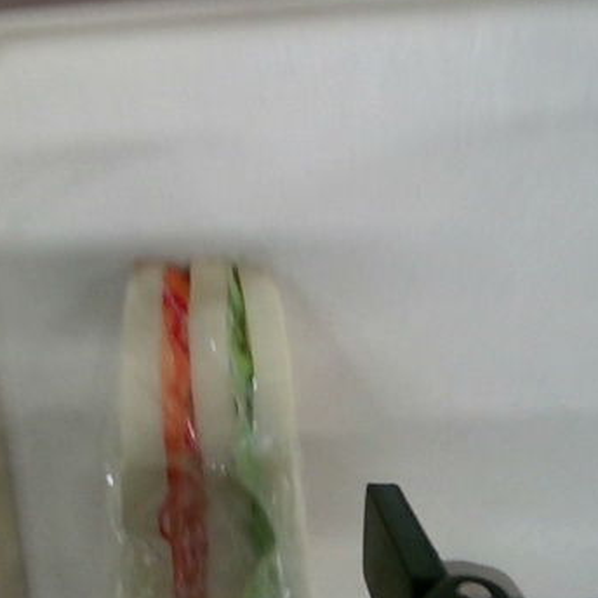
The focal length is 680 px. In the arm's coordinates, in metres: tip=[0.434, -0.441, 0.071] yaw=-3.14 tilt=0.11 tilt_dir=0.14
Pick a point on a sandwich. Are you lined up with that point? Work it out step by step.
Sandwich: pixel (200, 494)
Where the gripper would land: (172, 490)
Gap right in the image ~ 0.007 m
Gap up in the image ~ -0.001 m
Image right, in the arm's axes = (cos(yaw), sin(yaw)) = (cos(-3.14), sin(-3.14)) = (-1.000, -0.002)
Image up, in the arm's axes = (-sin(yaw), cos(yaw)) = (0.002, -1.000)
Move = gap right * image right + gap up * image up = 0.007 * (-1.000, -0.002) + (-0.001) * (0.002, -1.000) = (-0.007, 0.001) m
Target = tip + move = (0.434, -0.441) + (-0.007, 0.001) = (0.427, -0.440) m
Distance to move = sqrt((-0.007)**2 + 0.001**2) = 0.007 m
Lined up (within 0.02 m)? 0.007 < 0.02, so yes
